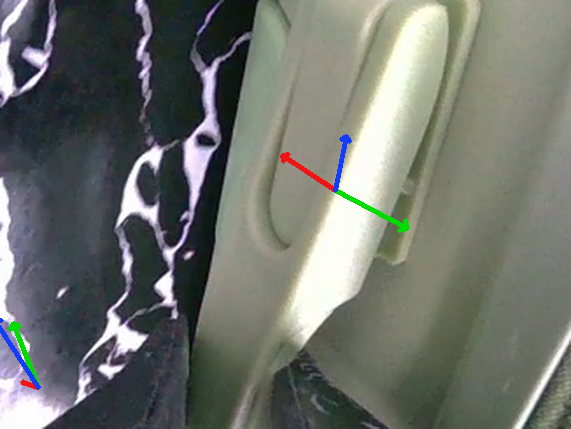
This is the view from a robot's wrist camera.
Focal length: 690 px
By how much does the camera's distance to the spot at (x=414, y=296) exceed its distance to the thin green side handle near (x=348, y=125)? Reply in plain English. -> The depth of the spot at (x=414, y=296) minus the depth of the thin green side handle near (x=348, y=125) comes out to 2.3 centimeters.
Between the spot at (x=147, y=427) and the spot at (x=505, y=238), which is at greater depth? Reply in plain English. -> Measured from the camera, the farther of the spot at (x=147, y=427) and the spot at (x=505, y=238) is the spot at (x=505, y=238).
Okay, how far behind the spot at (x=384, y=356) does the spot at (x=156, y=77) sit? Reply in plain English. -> The spot at (x=156, y=77) is farther from the camera than the spot at (x=384, y=356) by 3.0 centimeters.
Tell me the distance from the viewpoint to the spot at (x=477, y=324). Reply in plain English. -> The spot at (x=477, y=324) is at a depth of 12.0 centimeters.
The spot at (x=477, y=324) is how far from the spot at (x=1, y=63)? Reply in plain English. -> Between the spot at (x=1, y=63) and the spot at (x=477, y=324), the distance is 11.0 centimeters.
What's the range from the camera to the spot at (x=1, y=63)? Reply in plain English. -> The z-distance from the camera to the spot at (x=1, y=63) is 14.4 centimeters.
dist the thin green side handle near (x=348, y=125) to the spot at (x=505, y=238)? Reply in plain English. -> distance from the thin green side handle near (x=348, y=125) to the spot at (x=505, y=238) is roughly 3.2 centimeters
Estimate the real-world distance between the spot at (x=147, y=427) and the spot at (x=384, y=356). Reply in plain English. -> The distance of the spot at (x=147, y=427) from the spot at (x=384, y=356) is about 6.4 centimeters.
